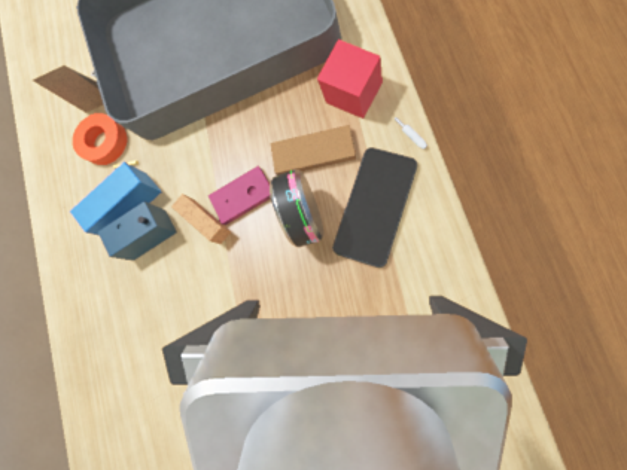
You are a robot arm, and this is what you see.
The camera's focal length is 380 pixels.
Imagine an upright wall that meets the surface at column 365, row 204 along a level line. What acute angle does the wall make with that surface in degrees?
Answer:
about 90°
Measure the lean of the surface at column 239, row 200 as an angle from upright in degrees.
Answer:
about 89°
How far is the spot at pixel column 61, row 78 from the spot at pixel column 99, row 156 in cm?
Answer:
about 10.1 centimetres
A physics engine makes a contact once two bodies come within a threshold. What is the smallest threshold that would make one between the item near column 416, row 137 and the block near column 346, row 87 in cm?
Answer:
about 3.7 centimetres
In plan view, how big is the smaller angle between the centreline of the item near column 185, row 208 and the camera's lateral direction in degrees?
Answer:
about 41°
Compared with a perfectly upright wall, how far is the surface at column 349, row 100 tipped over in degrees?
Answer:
about 1°
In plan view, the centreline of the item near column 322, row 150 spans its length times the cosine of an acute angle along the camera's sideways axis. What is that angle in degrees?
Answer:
about 9°
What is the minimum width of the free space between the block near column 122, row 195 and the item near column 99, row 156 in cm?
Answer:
about 4.8 centimetres
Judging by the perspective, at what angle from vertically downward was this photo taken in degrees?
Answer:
about 16°
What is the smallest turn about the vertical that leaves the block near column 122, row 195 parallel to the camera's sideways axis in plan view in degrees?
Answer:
about 41°
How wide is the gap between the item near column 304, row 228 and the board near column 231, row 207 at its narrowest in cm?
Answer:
about 1.8 centimetres
